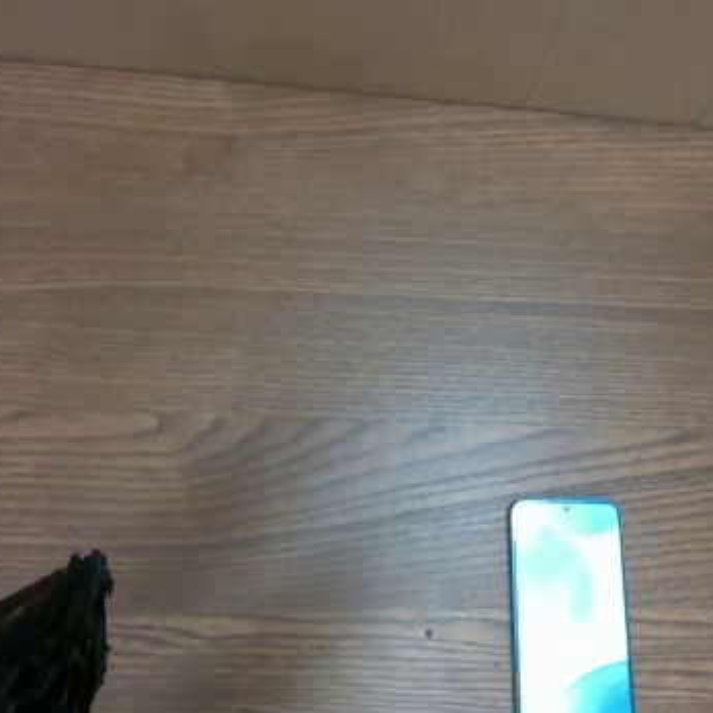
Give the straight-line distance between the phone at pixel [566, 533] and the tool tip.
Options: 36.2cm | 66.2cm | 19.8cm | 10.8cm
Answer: 36.2cm
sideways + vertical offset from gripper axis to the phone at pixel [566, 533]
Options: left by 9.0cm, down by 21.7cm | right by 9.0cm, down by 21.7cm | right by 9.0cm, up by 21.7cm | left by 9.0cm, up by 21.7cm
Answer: right by 9.0cm, down by 21.7cm
